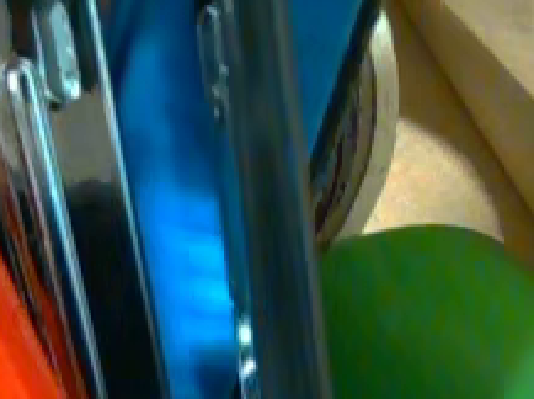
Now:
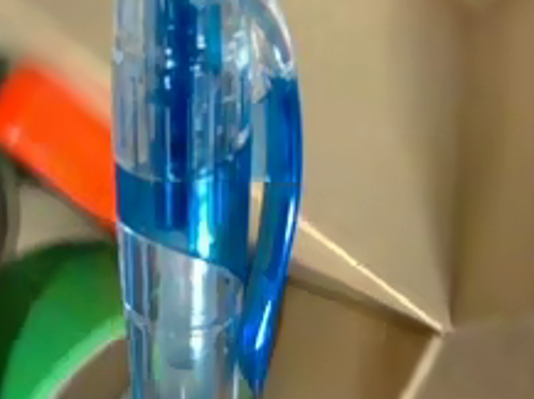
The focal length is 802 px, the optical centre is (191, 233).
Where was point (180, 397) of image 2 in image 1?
moved
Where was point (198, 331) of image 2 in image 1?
moved
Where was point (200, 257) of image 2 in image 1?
moved
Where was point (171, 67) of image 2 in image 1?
moved
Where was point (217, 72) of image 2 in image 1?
moved
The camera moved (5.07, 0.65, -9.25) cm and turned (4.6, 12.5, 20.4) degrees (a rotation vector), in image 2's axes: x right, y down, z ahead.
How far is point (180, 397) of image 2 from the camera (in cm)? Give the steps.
In image 1: it moved, so can't triangulate
Depth ≈ 7.0 cm
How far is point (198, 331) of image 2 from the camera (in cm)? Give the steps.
In image 1: it moved, so can't triangulate
Depth ≈ 6.8 cm
